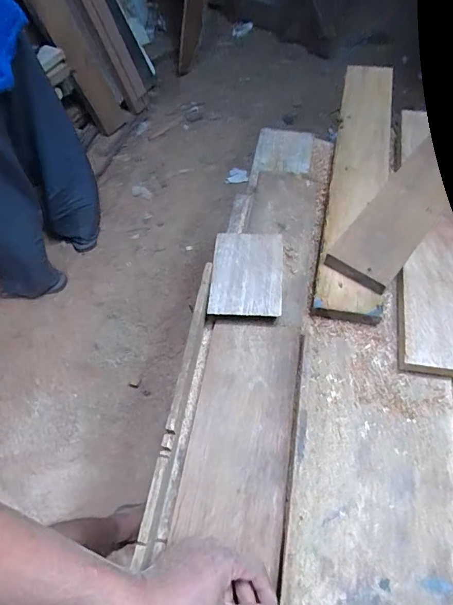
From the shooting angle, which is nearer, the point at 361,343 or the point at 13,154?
the point at 361,343

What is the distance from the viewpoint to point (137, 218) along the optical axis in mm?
1588

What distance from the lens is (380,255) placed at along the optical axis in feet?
2.180

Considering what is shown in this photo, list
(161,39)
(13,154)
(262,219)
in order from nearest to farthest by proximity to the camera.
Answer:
1. (262,219)
2. (13,154)
3. (161,39)

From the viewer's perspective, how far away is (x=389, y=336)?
0.644m

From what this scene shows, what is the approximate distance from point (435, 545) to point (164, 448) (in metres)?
0.351

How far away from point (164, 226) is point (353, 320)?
1.054m

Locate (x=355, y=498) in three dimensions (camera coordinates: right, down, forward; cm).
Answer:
(16.7, 25.4, 52.7)

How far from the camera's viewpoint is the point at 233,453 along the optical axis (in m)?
0.503

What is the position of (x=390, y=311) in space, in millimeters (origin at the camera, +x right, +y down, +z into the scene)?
(269, 15, 667)

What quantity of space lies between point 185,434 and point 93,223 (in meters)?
1.118

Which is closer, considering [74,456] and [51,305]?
[74,456]

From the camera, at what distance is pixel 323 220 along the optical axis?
2.527 ft

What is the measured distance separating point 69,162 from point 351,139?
0.789 metres

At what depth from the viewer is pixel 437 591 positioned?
18.50 inches

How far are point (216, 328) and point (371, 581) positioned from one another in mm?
366

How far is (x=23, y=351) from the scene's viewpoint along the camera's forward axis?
1341mm

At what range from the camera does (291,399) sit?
0.530m

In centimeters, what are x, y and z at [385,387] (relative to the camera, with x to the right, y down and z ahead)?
(23.5, 12.6, 60.0)

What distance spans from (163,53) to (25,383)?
199.5cm

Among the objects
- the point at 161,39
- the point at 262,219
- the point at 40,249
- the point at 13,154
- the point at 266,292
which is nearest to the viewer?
the point at 266,292

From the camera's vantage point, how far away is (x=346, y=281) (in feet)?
2.185

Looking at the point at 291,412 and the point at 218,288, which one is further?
the point at 218,288
